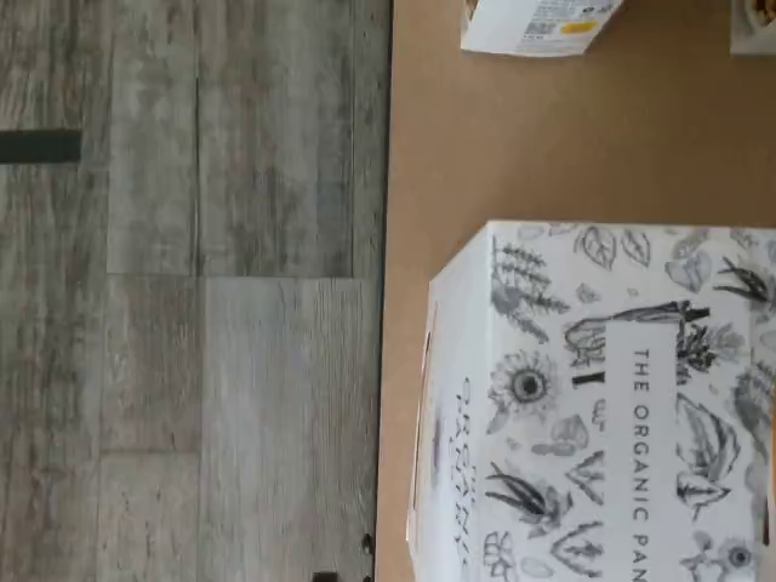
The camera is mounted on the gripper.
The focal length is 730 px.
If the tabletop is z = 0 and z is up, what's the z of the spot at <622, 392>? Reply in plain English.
Its height is 18.7 cm.

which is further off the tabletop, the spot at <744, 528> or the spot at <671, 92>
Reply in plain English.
It's the spot at <744, 528>.

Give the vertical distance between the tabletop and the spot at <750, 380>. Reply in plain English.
It's 18.7 cm up.

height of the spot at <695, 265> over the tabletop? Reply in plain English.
Its height is 18.5 cm.

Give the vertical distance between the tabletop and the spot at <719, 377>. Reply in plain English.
It's 18.8 cm up.

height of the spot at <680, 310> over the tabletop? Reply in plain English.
It's 18.6 cm up.

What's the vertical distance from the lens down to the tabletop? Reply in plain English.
The camera is at 33.7 cm.

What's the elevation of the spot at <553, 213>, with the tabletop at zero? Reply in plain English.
Its height is 0.0 cm.

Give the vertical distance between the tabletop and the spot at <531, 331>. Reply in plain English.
Its height is 18.4 cm.

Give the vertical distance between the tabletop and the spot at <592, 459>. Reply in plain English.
Its height is 18.7 cm.

